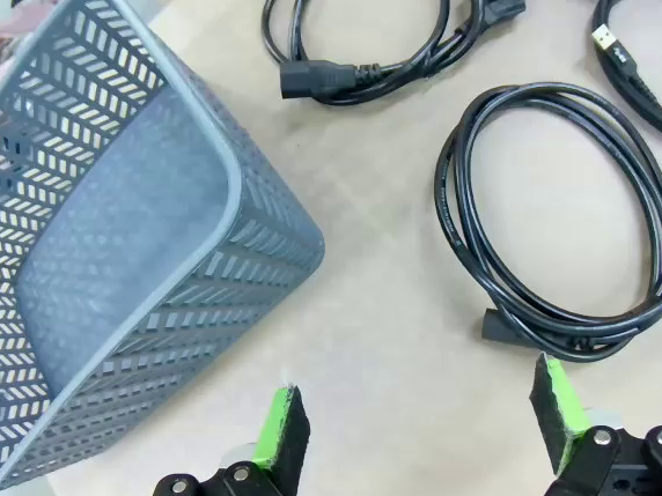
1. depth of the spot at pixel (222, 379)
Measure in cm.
About 26.0cm
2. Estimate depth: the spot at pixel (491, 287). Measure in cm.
About 19.4cm
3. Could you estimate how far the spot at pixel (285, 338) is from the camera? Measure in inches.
About 9.9in
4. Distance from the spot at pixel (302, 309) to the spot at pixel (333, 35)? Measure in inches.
About 7.6in
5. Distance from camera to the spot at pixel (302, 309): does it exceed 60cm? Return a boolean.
False
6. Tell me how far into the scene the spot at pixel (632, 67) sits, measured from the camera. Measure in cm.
About 19.1cm
